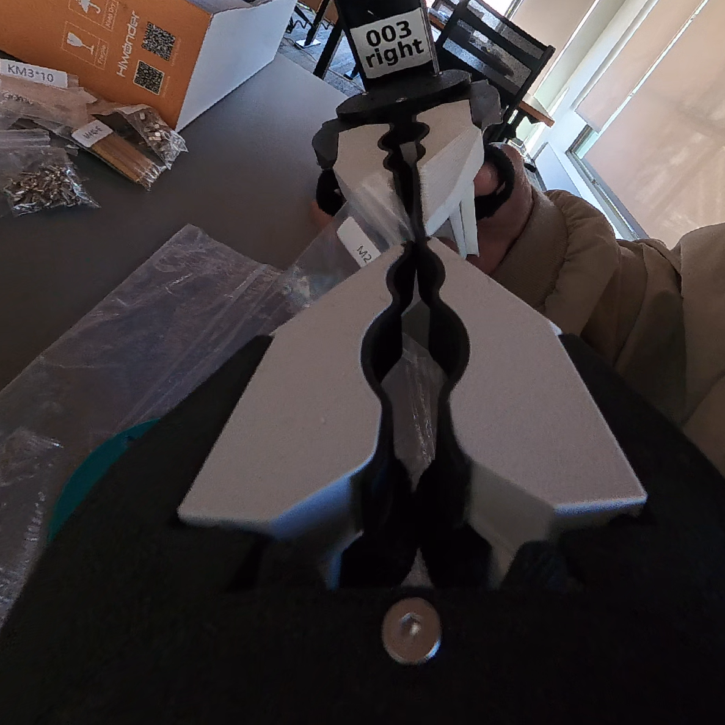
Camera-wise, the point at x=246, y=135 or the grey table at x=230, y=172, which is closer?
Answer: The grey table at x=230, y=172 is nearer the lens.
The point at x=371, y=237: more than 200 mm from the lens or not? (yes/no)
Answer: No
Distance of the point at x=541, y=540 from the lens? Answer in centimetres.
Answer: Maybe 6.6 cm.
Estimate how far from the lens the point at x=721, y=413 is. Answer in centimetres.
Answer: Close to 32.2 cm.
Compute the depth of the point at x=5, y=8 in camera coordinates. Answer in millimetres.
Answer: I'd say 295 mm.
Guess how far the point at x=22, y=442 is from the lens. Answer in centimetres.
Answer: Maybe 17.7 cm.
